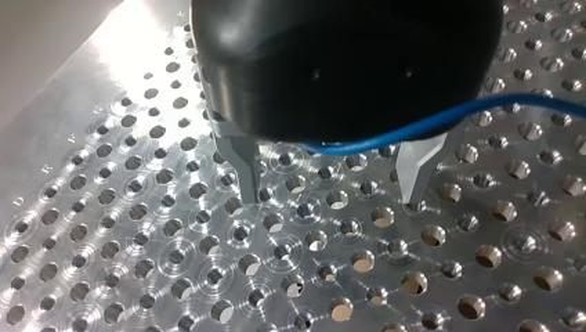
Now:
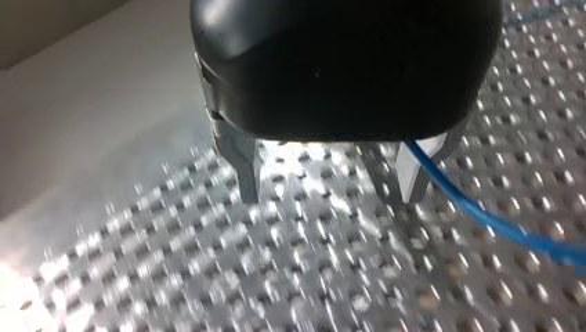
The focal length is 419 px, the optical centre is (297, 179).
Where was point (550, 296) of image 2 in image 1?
[513, 144]
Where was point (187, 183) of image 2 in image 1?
[104, 147]
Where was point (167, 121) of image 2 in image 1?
[51, 86]
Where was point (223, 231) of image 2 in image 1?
[168, 185]
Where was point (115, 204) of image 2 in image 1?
[22, 194]
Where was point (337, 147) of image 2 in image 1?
hidden
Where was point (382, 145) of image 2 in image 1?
hidden
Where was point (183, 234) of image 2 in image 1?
[122, 202]
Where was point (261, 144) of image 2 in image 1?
[176, 82]
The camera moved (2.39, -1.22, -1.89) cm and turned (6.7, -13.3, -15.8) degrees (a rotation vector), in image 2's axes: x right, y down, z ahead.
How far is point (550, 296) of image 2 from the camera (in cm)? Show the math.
In image 1: (513, 144)
Lens distortion: small
Without the rotation = (513, 144) rotated by (-6.7, 13.3, 15.8) degrees = (651, 277)
Shift in x = 651 - 550 = 101 px
Pixels from centre = 651 - 297 = 354 px
Depth = (focal length × move right - pixels from centre × move ahead) / shift = (419 × 2.39 - 354 × (-1.89)) / 101 = (1001.41 - (-669.06)) / 101 = 1670.47 / 101 = 16.5 cm
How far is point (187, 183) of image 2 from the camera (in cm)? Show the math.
In image 1: (104, 147)
Lens distortion: small
Without the rotation = (104, 147) rotated by (-6.7, 13.3, 15.8) degrees = (220, 162)
Shift in x = 220 - 187 = 33 px
Pixels from centre = 220 - 297 = -77 px
Depth = (focal length × move right - pixels from centre × move ahead) / shift = (419 × 2.39 - (-77) × (-1.89)) / 33 = (1001.41 - 145.53) / 33 = 855.88 / 33 = 25.9 cm
